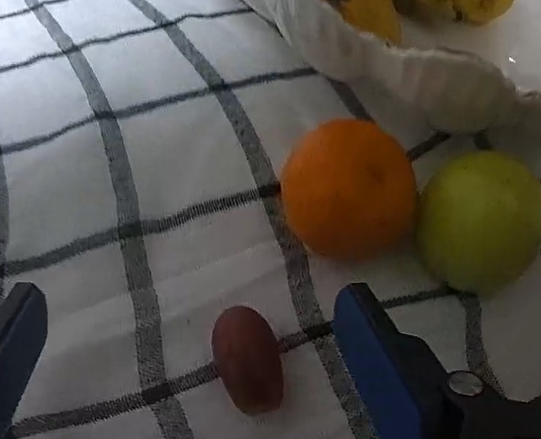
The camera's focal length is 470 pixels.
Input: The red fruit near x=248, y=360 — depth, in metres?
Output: 0.133 metres
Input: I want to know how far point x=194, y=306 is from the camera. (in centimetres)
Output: 15.5 centimetres
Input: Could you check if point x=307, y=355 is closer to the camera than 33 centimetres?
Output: yes
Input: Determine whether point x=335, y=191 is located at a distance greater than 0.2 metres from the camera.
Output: no
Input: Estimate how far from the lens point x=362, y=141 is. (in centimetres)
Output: 14.9 centimetres
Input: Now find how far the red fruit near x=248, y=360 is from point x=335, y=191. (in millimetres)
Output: 56 millimetres
